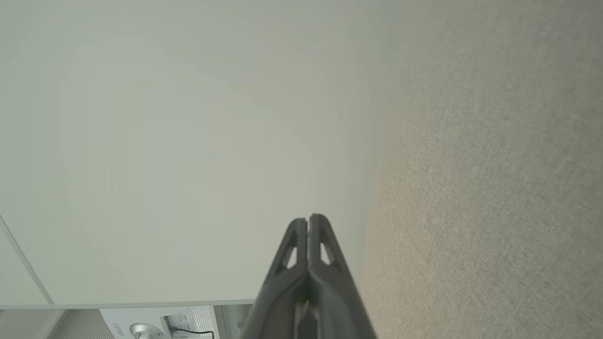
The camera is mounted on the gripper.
### 0.24 meters — is pixel column 541, row 247 closer than that to the camera?
yes

### How far back from the lens is pixel column 532, row 204? Use meters. Round it. Leave out the unit.
0.15

### Camera-to-pixel column 561, row 62 range? Use meters. Round it. Leave out the unit.
0.14

### In this image, is pixel column 230, row 238 over 1.6 meters away from the camera?
no

### distance pixel column 532, row 204 and pixel column 230, row 238
Use meters. Round it. Leave out the unit.
0.60

